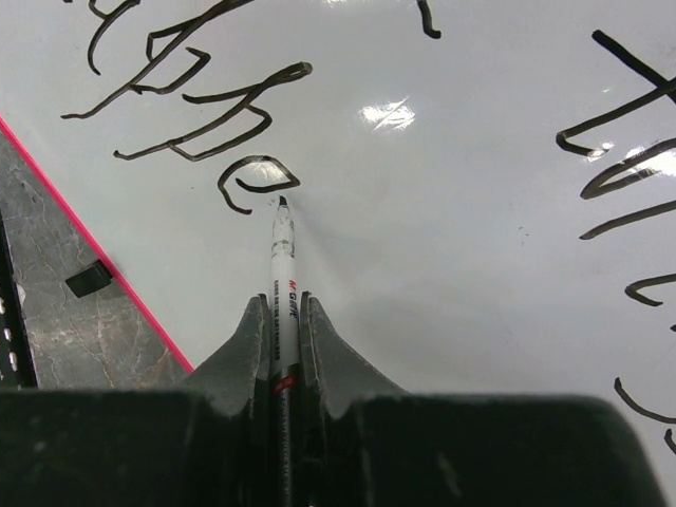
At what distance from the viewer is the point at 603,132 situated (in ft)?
0.494

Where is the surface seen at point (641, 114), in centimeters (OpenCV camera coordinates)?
(9.1, -4.2, 14.6)

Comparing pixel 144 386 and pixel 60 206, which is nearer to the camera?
pixel 60 206

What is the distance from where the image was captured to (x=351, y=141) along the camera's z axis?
6.86 inches

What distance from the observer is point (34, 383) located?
0.257 m

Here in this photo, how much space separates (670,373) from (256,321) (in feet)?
0.517

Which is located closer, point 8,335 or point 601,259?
point 601,259

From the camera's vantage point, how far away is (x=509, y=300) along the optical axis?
18.3 cm

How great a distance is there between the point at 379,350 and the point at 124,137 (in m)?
0.154

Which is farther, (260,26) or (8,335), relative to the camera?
(8,335)

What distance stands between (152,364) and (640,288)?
0.253m

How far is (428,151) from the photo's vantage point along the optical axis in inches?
6.62

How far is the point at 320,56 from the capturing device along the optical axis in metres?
0.164

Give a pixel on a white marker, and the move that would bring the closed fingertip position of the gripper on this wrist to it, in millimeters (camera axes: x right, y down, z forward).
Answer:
(280, 275), offset (-3, -10, 0)

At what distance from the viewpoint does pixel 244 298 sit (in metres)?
0.222

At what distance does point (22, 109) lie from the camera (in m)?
0.213

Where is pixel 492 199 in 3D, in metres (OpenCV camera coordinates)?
(0.055, -0.019, 0.169)

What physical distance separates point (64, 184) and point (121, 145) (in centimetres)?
4.9
